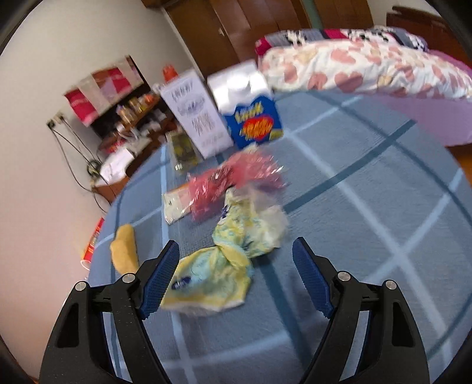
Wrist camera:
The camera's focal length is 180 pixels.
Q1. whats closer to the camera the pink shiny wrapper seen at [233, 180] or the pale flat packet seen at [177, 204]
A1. The pink shiny wrapper.

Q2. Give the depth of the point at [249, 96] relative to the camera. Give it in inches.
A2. Approx. 8 in.

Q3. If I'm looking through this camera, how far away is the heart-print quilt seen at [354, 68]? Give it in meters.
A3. Approx. 0.43 m.

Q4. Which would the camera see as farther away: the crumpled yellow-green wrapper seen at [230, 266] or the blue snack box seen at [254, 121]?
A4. The blue snack box.

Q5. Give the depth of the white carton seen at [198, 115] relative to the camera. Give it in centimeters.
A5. Approx. 23 cm.

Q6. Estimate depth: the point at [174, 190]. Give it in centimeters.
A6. Approx. 25 cm.

